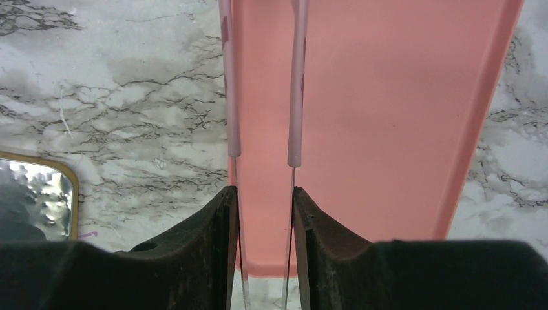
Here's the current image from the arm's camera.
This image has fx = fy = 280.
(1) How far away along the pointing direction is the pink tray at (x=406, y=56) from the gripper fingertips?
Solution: 128 millimeters
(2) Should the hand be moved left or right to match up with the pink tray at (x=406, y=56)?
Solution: right
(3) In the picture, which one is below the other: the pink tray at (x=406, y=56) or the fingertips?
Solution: the fingertips
